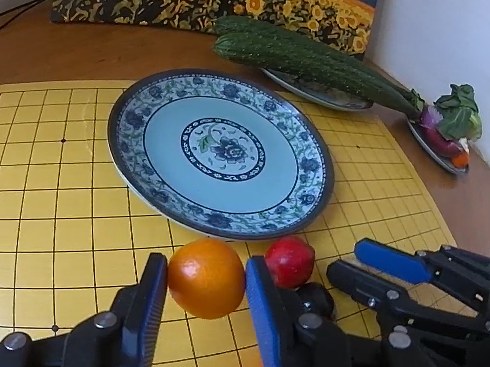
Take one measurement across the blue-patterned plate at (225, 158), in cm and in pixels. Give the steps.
Physical size ≈ 17.0 cm
Edge pixels: (110, 113), (329, 197)
Apparent size = √((329 − 110)² + (197 − 113)²) = 235 px
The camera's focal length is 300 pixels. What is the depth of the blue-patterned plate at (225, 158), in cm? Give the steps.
Depth = focal length × physical size / apparent size = 300 × 17.0 / 235 = 21.7 cm
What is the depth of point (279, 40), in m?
0.281
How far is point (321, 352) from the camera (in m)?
0.063
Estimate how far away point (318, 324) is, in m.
0.075
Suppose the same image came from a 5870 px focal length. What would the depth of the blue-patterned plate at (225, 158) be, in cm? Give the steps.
Depth = focal length × physical size / apparent size = 5870 × 17.0 / 235 = 424.6 cm
